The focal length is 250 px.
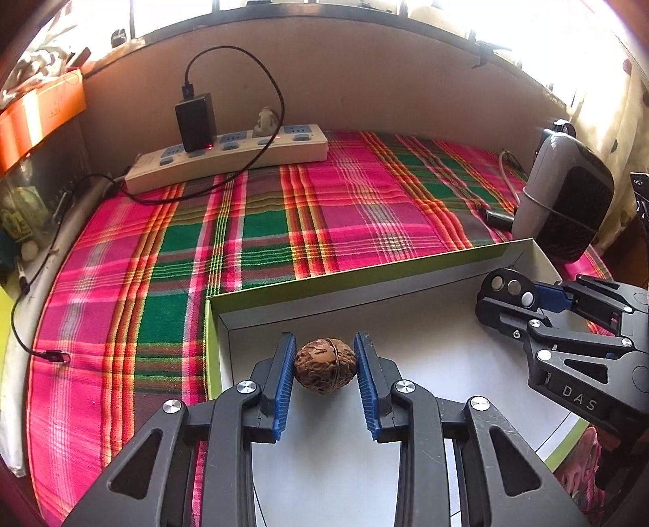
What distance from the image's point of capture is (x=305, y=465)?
0.308ft

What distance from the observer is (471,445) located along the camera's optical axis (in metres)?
0.051

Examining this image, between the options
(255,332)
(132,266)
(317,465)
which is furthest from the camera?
(132,266)

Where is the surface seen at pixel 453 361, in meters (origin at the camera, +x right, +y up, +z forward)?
(0.078, -0.052, 0.130)

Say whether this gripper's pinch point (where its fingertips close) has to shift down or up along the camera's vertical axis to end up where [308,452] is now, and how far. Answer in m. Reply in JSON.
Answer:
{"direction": "down", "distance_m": 0.050}

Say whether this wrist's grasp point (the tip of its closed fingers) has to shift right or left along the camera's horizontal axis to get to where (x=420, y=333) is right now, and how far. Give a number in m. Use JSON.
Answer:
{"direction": "right", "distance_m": 0.059}

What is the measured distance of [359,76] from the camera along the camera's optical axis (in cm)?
28.7

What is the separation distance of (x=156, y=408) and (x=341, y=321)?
0.403 ft

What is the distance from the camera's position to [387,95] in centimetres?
31.5

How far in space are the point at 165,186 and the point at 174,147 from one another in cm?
6.8

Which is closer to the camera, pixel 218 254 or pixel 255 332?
pixel 255 332

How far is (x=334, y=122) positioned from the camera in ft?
1.130

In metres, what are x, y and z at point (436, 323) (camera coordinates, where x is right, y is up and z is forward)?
(0.071, -0.030, 0.146)

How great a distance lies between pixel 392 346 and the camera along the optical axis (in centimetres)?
13.6

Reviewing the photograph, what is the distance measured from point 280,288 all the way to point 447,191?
238 mm

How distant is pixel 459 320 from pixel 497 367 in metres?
0.043

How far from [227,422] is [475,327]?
6.10 inches

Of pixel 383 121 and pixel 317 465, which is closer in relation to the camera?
pixel 317 465

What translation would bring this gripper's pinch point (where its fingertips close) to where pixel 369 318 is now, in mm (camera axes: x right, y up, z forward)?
(27, 9, 15)

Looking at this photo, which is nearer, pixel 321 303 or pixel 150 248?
pixel 321 303

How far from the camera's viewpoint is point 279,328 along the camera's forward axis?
0.139 metres

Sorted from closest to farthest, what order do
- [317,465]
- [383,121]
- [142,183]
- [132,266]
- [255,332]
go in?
[317,465] → [255,332] → [132,266] → [142,183] → [383,121]

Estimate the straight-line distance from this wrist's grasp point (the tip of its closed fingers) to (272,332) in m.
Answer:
0.030

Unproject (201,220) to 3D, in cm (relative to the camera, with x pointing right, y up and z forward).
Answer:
(-11.0, 4.9, 20.2)

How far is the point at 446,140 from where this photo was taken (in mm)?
386

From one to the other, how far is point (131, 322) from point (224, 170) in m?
0.192

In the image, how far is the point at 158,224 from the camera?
198 mm
